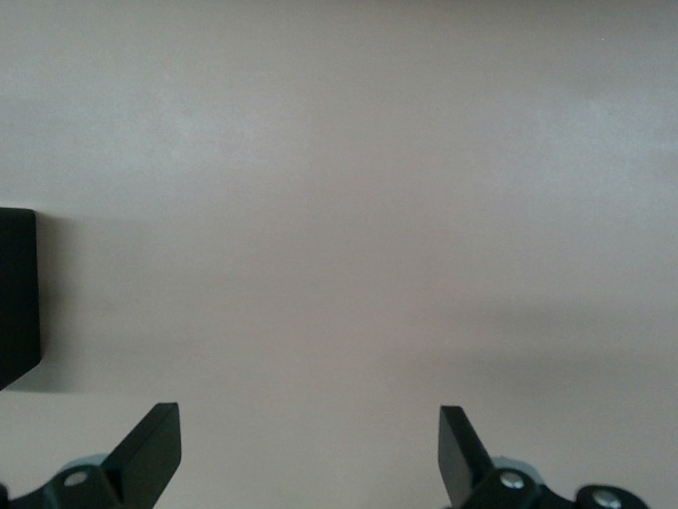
**How far does the camera sit from the spot at pixel column 607, row 203 (inches)? A rough figure will do. Use a full sentence.**
From the lens, the spot at pixel column 607, row 203 is about 23 inches away.

**What's the depth to the box seen at column 3, row 300 (inches)? A rough figure will do. Use a full sentence.**
The z-distance from the camera to the box seen at column 3, row 300 is 21 inches.

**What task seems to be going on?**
No clear task is visible; the open gripper is just facing a plain, pale surface.

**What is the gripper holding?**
Nothing

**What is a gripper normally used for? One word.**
Grasping

